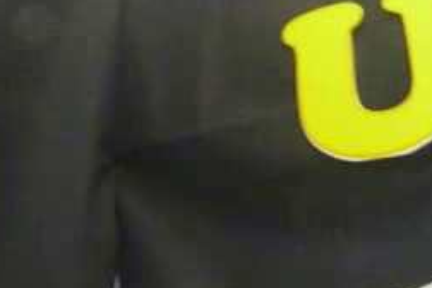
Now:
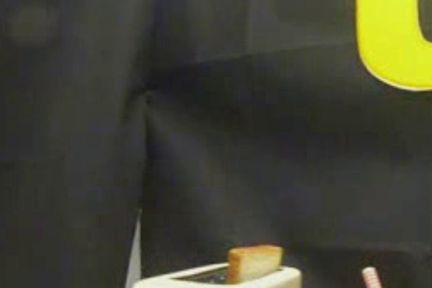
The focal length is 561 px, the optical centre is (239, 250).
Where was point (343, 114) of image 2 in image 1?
[296, 185]
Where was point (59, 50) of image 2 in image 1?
[22, 138]
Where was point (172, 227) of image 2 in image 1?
out of view
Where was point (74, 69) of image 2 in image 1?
[39, 155]
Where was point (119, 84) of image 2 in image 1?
[84, 166]
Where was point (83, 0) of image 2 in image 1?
[42, 86]
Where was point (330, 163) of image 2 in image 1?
[284, 236]
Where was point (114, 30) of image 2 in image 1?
[75, 112]
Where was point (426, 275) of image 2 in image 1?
out of view
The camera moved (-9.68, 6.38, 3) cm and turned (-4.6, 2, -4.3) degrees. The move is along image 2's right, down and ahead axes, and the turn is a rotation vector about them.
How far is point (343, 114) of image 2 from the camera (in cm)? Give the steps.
Same point in image 1: (296, 185)
Lens distortion: too large to triangulate
Estimated depth ≈ 83.2 cm
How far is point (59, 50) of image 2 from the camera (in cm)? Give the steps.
Same point in image 1: (22, 138)
Lens distortion: too large to triangulate
Estimated depth ≈ 93.2 cm
